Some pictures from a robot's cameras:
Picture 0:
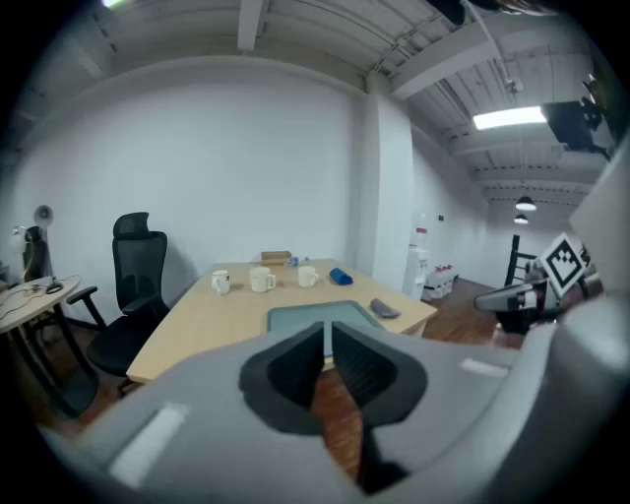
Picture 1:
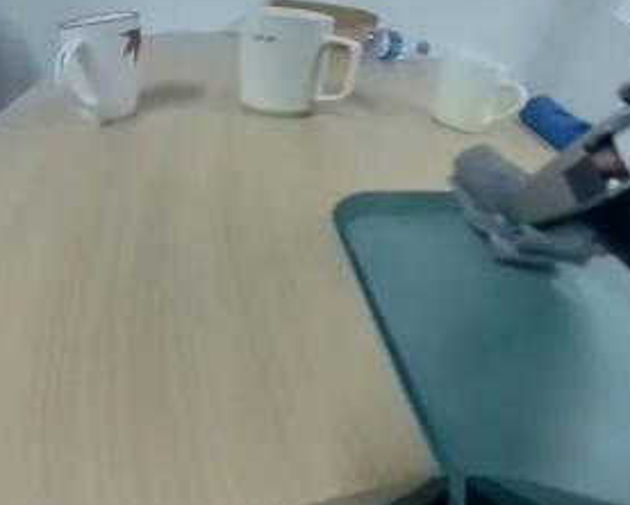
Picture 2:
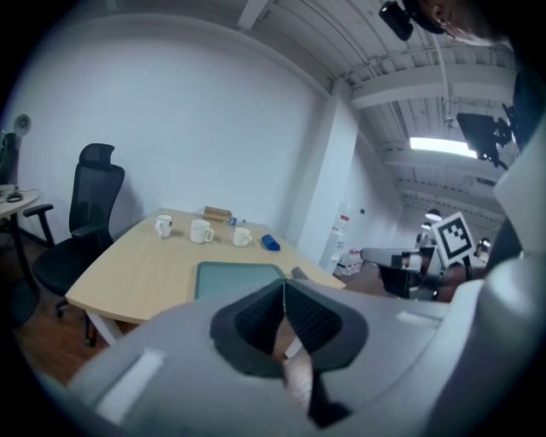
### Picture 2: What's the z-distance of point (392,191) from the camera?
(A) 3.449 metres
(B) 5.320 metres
A

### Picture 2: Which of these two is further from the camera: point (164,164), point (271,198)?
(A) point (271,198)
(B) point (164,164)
A

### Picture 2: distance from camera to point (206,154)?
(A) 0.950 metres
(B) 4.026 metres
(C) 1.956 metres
A

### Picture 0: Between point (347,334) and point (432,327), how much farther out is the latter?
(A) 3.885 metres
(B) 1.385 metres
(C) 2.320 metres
B

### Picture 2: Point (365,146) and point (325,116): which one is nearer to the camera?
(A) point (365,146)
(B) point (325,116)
B

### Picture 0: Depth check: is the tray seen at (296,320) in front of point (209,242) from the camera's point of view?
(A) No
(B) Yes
B

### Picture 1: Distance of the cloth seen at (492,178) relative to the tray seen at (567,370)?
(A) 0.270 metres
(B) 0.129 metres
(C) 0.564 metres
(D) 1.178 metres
B

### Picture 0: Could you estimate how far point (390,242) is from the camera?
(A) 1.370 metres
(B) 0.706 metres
A

